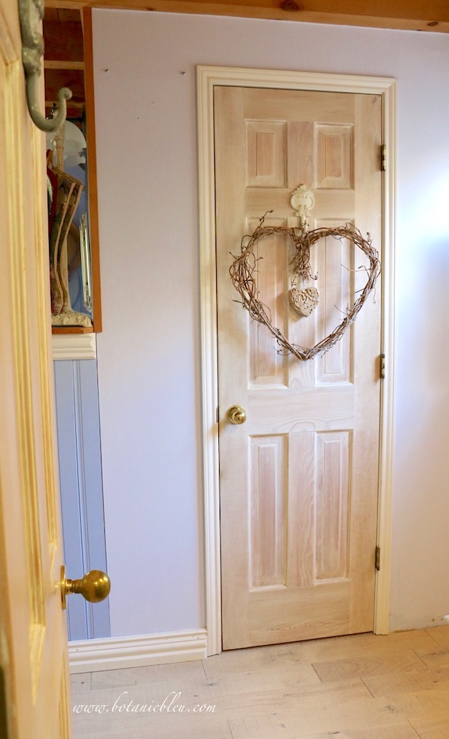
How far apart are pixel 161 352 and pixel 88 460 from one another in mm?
496

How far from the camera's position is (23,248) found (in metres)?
0.57

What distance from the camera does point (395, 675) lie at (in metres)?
2.12

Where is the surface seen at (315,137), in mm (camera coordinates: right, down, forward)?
(346, -885, 2133)

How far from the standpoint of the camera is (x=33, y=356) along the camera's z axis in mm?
613

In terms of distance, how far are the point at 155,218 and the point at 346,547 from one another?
1.54 m

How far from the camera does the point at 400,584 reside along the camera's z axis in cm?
240

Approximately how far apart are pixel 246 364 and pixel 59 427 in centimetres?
74

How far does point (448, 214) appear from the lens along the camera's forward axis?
7.44 feet

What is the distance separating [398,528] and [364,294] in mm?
1013

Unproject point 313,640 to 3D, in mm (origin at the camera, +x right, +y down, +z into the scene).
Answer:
(377, 1143, 2355)

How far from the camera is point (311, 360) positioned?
2217 millimetres

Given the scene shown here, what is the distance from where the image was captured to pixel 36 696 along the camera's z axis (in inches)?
21.8

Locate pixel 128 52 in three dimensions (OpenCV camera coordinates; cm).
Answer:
(-34, -112, 198)

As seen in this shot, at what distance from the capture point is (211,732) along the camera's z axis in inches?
73.4

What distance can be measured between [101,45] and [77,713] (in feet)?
7.67

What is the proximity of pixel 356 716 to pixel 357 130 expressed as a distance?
2.13m

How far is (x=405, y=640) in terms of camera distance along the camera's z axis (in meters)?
2.35
